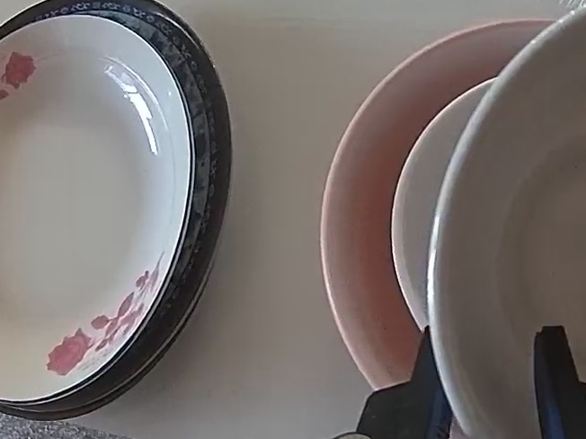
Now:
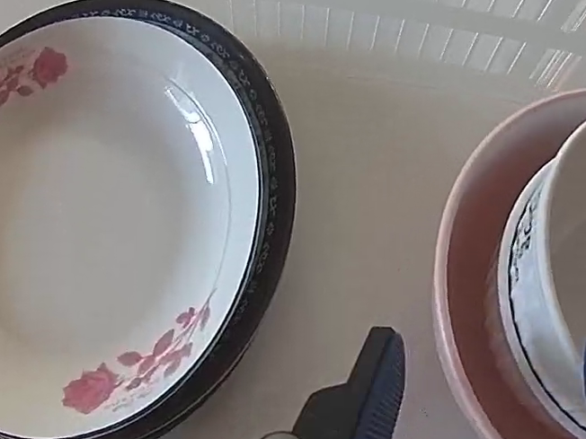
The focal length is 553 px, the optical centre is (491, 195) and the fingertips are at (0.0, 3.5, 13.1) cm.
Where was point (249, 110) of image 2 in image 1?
[188, 82]
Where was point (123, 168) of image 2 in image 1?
[89, 151]
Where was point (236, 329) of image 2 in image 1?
[185, 286]
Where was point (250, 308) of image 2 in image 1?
[195, 265]
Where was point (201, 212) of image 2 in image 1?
[151, 181]
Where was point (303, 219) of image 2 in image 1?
[244, 175]
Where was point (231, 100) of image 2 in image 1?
[166, 77]
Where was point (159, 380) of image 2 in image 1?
[120, 338]
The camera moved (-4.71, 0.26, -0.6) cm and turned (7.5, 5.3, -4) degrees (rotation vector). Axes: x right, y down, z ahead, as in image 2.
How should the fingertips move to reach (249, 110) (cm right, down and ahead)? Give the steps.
Same point in image 1: (188, 82)
Lens distortion: too large to triangulate
Estimated depth ≈ 19.2 cm
Right of the camera ≈ -9.1 cm
Down from the camera ≈ -3.2 cm
From the fingertips = (right, down, depth) - fingertips = (-9.1, -3.2, 19.2) - (0.0, 3.5, 13.1) = (-9.1, -6.7, 6.1) cm
Would closing now pinch that exact spot? no
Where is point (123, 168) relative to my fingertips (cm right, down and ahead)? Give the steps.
Same point in image 1: (89, 151)
Lens distortion: too large to triangulate
Estimated depth ≈ 19.3 cm
Right of the camera ≈ -15.3 cm
Down from the camera ≈ -1.1 cm
From the fingertips = (right, down, depth) - fingertips = (-15.3, -1.1, 19.3) - (0.0, 3.5, 13.1) = (-15.3, -4.6, 6.2) cm
Would closing now pinch that exact spot? no
